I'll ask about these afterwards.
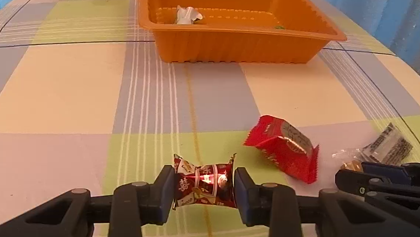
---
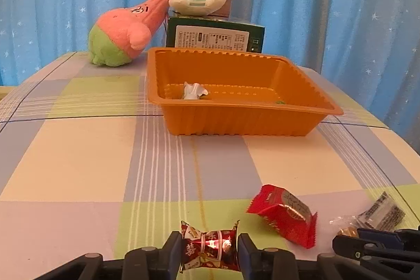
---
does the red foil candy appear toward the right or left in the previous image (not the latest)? right
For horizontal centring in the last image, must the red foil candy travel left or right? left
